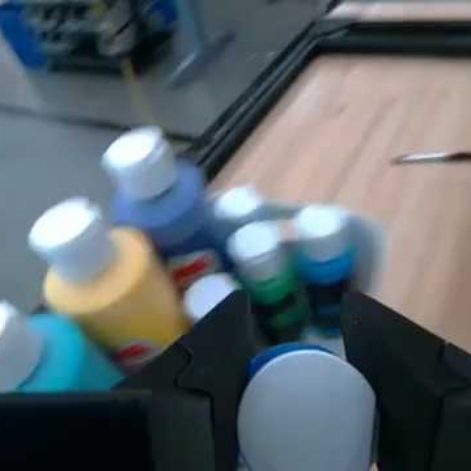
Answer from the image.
To set a cup down right next to the small blue bottle at pixel column 325, row 257, which side of the image should it go on, left or right?
Answer: right
If the robot pushed the yellow bottle at pixel column 109, row 288 sideways toward the small blue bottle at pixel column 325, row 257, would it push to the left or right, as seen by the camera?
Answer: right
